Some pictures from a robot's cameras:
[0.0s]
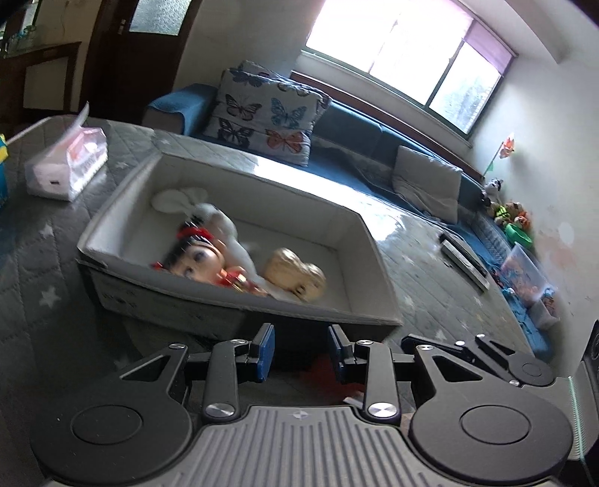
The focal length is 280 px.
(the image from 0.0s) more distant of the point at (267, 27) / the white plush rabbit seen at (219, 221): The point at (267, 27)
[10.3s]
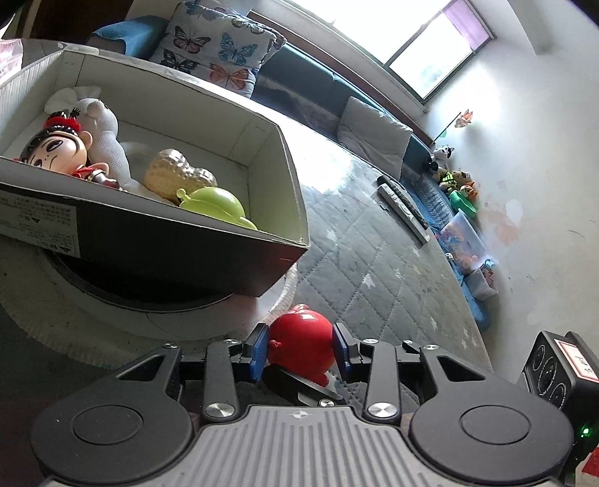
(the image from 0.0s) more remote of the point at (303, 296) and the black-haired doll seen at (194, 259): The point at (303, 296)
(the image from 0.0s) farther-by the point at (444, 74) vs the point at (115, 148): 67.6 inches
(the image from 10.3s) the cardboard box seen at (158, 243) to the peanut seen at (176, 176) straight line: 3.0 inches
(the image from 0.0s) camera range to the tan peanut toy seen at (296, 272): 11.2 inches
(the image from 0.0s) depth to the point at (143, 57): 56.2 inches
